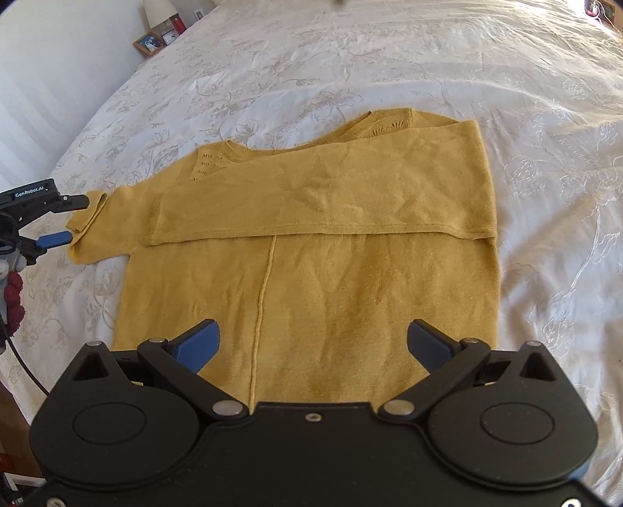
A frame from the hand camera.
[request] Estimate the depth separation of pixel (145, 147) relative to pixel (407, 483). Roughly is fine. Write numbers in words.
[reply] four hundred twenty-one millimetres
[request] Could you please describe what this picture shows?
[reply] A mustard-yellow knit top lies partly folded on a bed with a pale patterned cover, with a black gripper in the foreground and another gripper at the left holding the end of a sleeve.
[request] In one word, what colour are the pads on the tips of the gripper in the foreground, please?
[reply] Blue
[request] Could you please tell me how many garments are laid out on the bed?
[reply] Just one
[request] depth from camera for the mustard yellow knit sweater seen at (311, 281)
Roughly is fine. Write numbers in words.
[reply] two hundred forty-one millimetres
